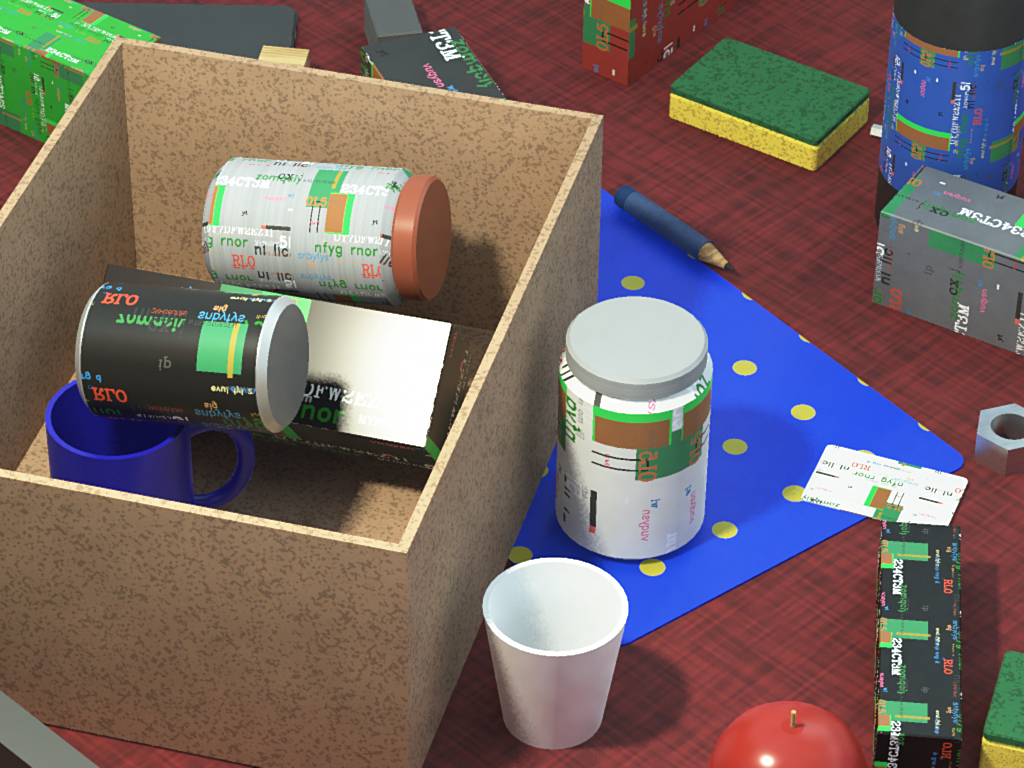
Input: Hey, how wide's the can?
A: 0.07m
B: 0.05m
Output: A
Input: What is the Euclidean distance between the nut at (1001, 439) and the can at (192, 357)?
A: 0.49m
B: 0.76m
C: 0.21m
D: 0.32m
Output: A
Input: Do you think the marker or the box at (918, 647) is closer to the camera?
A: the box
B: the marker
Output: A
